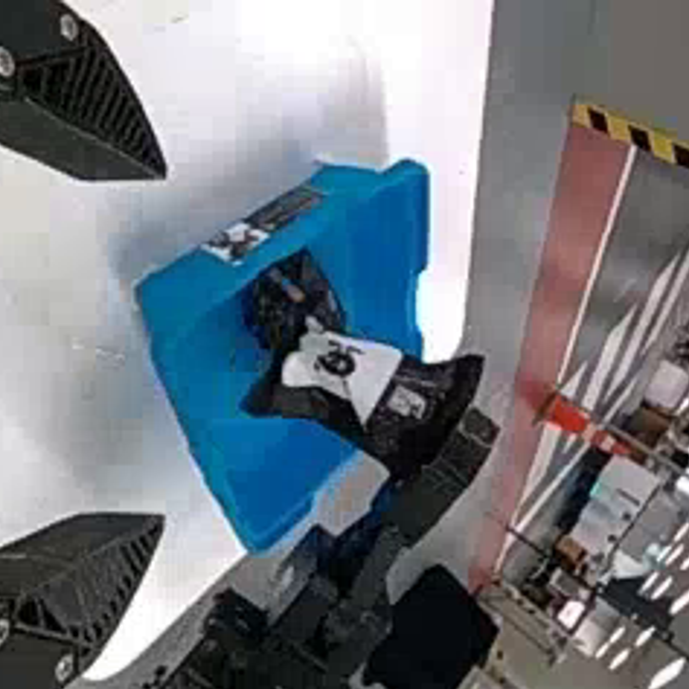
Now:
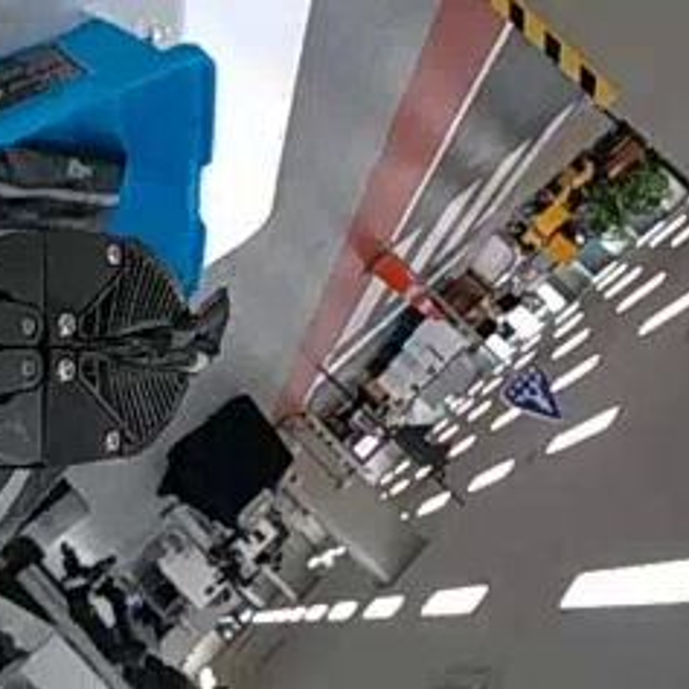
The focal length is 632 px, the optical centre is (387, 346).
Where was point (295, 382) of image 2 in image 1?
[484, 547]
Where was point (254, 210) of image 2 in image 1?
[448, 335]
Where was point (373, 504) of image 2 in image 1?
[595, 682]
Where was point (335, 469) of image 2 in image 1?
[544, 641]
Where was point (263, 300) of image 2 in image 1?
hidden
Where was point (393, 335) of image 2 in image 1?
[578, 483]
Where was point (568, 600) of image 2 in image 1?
out of view
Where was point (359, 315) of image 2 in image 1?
[538, 465]
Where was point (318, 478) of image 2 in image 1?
[526, 653]
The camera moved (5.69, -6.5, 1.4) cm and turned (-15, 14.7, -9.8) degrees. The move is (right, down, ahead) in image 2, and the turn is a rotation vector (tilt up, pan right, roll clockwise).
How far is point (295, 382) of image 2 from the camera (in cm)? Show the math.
Same point in image 1: (484, 547)
Lens distortion: small
Corrected for the turn = (484, 547) rotated by (15, -14.7, 9.8) degrees = (300, 374)
Shift in y = 374 − 382 = -8 px, too small to triangulate
Depth by eye ≈ 653.5 cm
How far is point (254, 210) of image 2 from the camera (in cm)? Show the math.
Same point in image 1: (448, 335)
Lens distortion: small
Corrected for the turn = (448, 335) rotated by (15, -14.7, 9.8) degrees = (300, 161)
Shift in y = 161 − 210 = -49 px
Pixels from centre = 161 − 346 = -185 px
Depth = (focal length × move down − pixels from centre × move ahead) ÷ shift = (632 × (-6.5) − (-185) × 1.4) ÷ (-49) = (-4108 − (-259)) ÷ (-49) = -3849 ÷ (-49) = 78.6 cm
